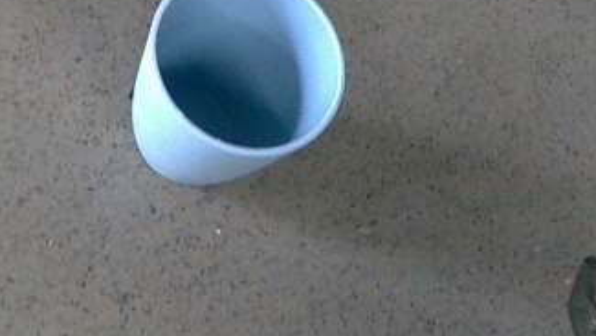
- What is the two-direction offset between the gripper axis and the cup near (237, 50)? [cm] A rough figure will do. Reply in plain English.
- It's 1 centimeter right and 7 centimeters down in the gripper's frame.
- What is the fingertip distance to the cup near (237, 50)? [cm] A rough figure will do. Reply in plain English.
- About 25 centimeters from the cup near (237, 50).
